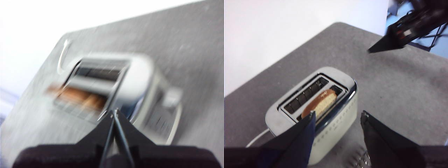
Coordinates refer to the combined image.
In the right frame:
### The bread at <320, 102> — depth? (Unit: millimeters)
Approximately 366 millimeters.

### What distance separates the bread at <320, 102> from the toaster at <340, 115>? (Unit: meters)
Approximately 0.077 meters.

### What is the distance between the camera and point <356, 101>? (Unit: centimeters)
Approximately 46.9 centimeters.

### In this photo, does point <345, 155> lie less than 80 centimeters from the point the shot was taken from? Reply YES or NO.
YES.

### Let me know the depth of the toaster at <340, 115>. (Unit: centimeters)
Approximately 41.4 centimeters.

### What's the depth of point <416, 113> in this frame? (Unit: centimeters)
Approximately 57.7 centimeters.

